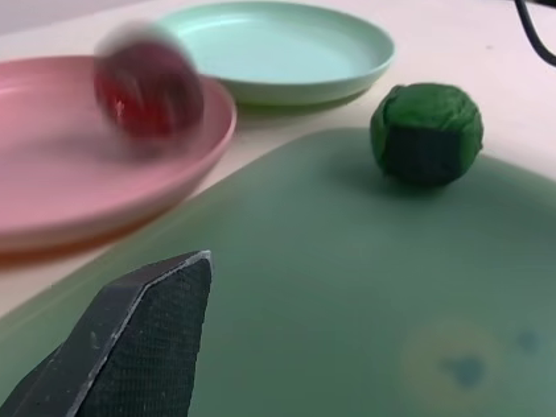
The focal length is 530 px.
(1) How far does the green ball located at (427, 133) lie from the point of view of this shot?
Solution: 10.1 in.
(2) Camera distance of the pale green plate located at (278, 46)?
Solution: 17.7 in.
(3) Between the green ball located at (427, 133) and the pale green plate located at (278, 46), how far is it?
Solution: 9.5 in.
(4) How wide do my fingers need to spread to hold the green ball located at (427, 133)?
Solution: 2.2 in.
